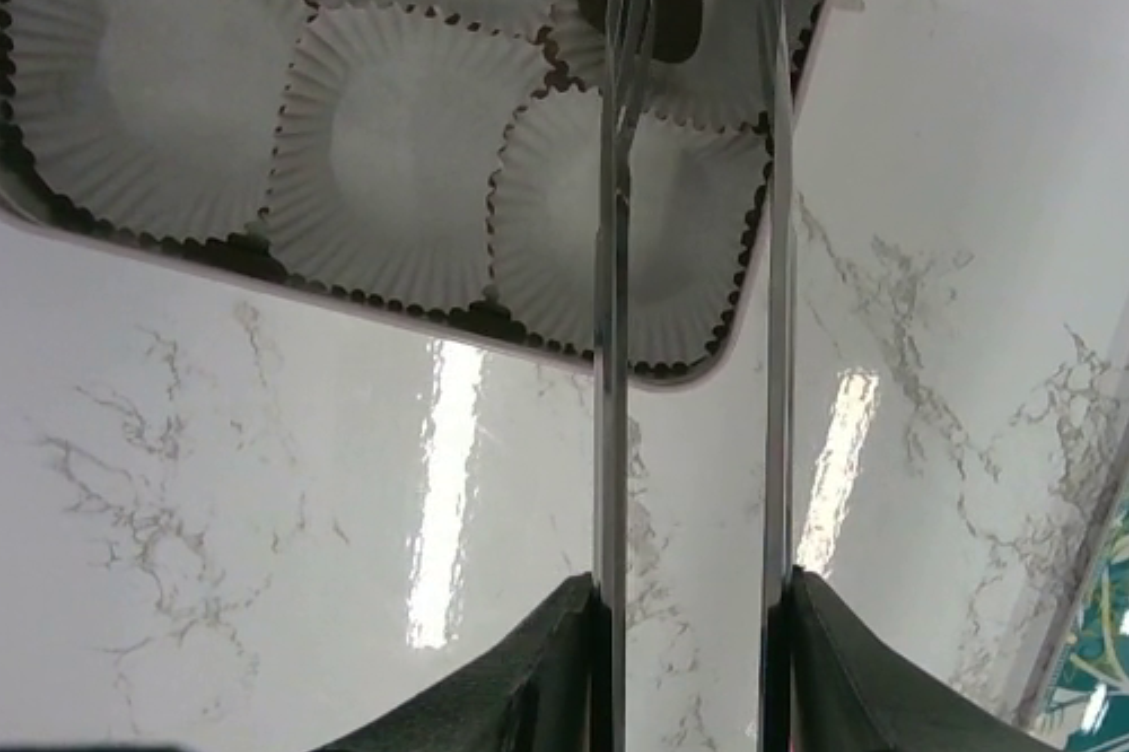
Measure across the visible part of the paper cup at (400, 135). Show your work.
Real span ≈ 6.9 cm
Edges: (356, 291), (433, 19)
Apparent span = √((433 - 356)² + (291 - 19)²) = 283 px
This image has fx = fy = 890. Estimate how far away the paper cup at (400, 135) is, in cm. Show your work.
Distance = focal length × real span / apparent span = 890 × 6.9 / 283 = 21.7 cm
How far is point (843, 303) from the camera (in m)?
0.279
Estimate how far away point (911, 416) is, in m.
0.294
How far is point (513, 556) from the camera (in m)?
0.297
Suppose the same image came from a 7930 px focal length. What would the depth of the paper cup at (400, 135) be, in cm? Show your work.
Distance = focal length × real span / apparent span = 7930 × 6.9 / 283 = 193.3 cm
